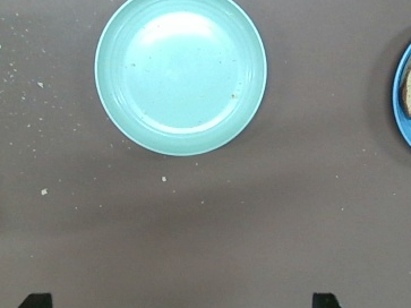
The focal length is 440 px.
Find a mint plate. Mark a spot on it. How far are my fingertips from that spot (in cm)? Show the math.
Where the fingertips would meet: at (184, 302), depth: about 16.4 cm
Mint plate: at (181, 69), depth: about 52.4 cm
Forward = object depth - fingertip depth = 52.4 - 16.4 = 36.0 cm
Right of the fingertips: about -2.6 cm
Down from the fingertips: about -14.2 cm
Straight-line distance = sqrt(forward^2 + right^2 + down^2) = sqrt(36.0^2 + (-2.6)^2 + (-14.2)^2) = 38.8 cm
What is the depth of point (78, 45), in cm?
51.6
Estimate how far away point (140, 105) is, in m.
0.530
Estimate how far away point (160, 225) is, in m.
0.566
